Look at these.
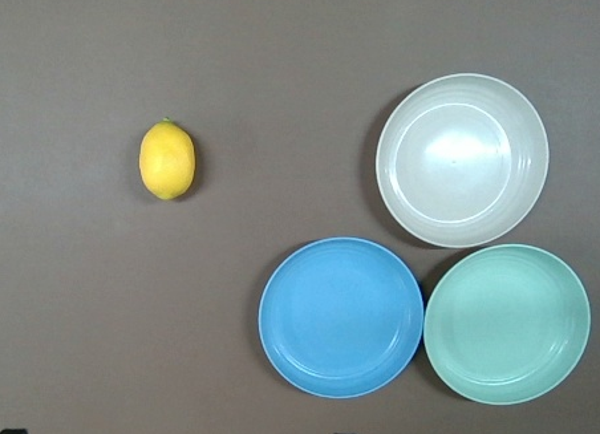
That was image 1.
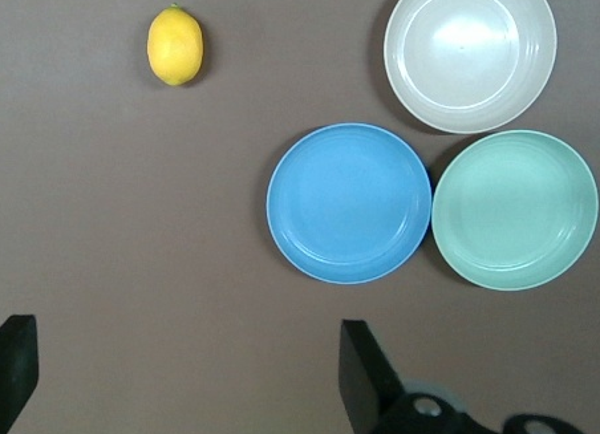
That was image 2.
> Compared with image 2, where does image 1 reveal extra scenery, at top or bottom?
top
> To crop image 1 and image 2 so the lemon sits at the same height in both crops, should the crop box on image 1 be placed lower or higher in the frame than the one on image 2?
lower
